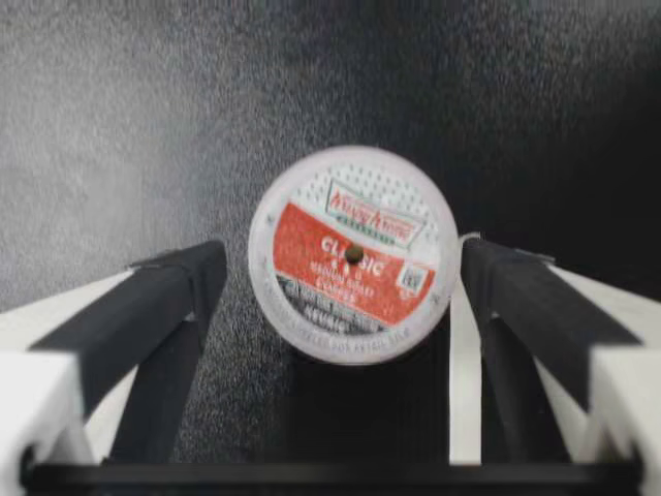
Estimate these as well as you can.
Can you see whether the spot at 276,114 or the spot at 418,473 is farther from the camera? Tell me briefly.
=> The spot at 276,114 is the more distant one.
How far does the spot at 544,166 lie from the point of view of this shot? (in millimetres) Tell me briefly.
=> Roughly 190 mm.
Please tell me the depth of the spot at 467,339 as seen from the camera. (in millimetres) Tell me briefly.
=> Approximately 189 mm.
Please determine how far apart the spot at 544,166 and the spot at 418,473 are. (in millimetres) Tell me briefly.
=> Roughly 148 mm in a straight line.
